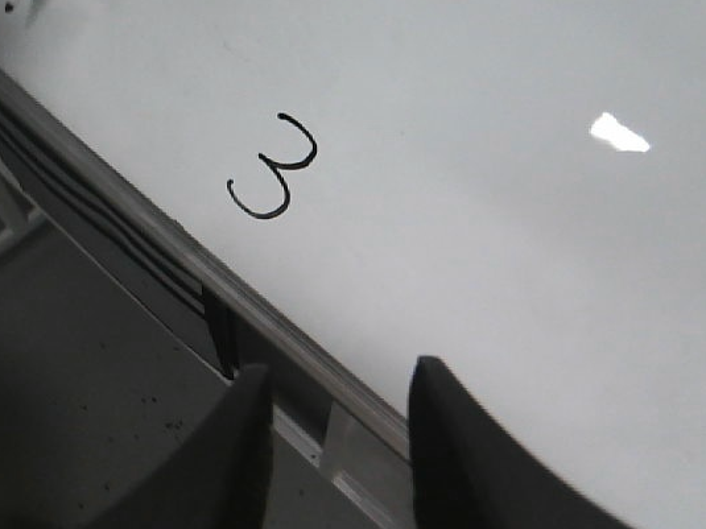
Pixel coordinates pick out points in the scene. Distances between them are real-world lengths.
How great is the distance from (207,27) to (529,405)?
26.6 cm

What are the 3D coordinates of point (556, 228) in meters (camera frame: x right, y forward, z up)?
(0.093, 0.297, 0.016)

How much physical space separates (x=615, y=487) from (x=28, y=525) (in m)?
1.073

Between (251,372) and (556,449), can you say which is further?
(556,449)

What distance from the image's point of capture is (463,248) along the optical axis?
32.0 centimetres

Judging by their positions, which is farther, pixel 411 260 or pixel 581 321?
pixel 411 260

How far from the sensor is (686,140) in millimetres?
262

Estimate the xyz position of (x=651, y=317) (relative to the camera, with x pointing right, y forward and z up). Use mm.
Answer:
(130, 287, -23)

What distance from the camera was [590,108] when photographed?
27.6 centimetres

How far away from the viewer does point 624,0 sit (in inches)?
10.19

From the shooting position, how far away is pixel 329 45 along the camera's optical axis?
0.327 m

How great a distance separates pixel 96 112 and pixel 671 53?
1.084 ft

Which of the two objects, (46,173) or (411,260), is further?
(46,173)

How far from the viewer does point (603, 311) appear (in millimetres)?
296

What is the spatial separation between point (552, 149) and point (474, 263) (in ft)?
0.217

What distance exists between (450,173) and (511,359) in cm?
9.7

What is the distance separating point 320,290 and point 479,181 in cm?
11.3

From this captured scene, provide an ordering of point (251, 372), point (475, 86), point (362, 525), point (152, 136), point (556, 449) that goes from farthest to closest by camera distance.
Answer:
1. point (362, 525)
2. point (152, 136)
3. point (556, 449)
4. point (475, 86)
5. point (251, 372)

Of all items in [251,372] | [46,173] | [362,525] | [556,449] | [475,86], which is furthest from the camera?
[362,525]

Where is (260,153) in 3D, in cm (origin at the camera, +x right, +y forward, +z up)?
(-5.2, 36.3, 6.3)

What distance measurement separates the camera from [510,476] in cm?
7.8

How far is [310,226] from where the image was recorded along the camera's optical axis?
36.0 centimetres

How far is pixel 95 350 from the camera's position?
48.46 inches
